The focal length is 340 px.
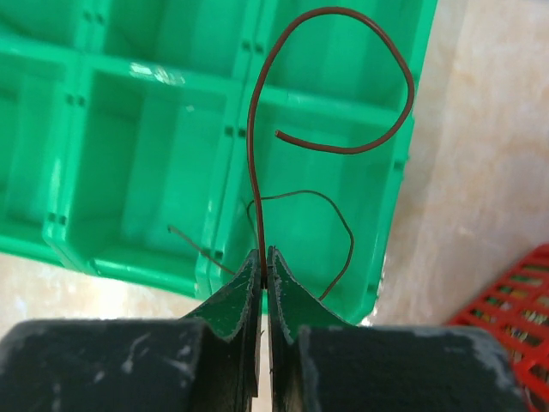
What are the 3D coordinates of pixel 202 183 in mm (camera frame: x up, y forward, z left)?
(24, 320, 68)

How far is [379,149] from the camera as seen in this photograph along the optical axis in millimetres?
264

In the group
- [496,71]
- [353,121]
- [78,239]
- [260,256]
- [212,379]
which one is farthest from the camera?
[496,71]

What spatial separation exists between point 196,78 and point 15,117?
0.686ft

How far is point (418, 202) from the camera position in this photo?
31.4cm

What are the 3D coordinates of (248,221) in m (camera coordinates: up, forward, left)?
(-0.010, 0.289, 0.022)

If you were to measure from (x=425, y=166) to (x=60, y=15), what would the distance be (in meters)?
0.379

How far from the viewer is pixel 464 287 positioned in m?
0.314

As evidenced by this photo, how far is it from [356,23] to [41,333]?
1.142 feet

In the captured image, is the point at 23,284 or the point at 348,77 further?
the point at 23,284

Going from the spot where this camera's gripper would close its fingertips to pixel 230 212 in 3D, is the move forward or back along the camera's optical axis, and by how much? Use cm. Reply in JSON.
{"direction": "forward", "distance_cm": 9.2}

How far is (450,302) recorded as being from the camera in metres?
0.315

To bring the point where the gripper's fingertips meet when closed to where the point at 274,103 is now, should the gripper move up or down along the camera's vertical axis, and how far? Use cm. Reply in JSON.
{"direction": "up", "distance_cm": 9.4}

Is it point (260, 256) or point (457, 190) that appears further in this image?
point (457, 190)

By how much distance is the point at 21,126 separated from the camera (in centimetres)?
32.3

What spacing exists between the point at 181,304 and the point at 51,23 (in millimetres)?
299

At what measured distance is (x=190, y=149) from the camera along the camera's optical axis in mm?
319

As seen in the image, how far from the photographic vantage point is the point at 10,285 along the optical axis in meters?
0.337

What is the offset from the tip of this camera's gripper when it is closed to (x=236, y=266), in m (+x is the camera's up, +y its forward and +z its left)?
(-0.026, 0.119, 0.027)

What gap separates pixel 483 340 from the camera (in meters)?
0.033

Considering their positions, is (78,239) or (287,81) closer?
(78,239)

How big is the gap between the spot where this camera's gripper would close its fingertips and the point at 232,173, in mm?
104

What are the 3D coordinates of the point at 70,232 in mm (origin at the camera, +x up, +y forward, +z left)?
(-18, 253, 154)

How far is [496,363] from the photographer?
32 millimetres

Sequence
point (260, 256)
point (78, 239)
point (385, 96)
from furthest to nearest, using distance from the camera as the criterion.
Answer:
1. point (385, 96)
2. point (78, 239)
3. point (260, 256)

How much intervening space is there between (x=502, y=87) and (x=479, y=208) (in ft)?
0.370

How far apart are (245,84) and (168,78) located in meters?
0.056
